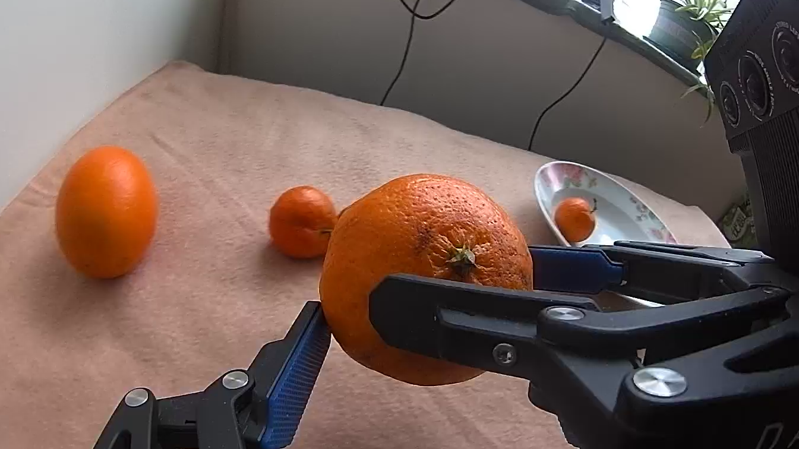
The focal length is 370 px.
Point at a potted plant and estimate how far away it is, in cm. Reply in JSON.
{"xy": [684, 19], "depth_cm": 48.4}
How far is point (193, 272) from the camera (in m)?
0.164
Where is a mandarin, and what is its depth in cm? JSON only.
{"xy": [300, 222], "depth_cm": 18.7}
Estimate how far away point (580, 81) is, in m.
0.504
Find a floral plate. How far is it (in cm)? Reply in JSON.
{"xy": [614, 197], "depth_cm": 35.3}
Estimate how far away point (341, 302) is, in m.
0.101
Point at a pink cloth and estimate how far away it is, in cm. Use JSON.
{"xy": [376, 440], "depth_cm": 13.6}
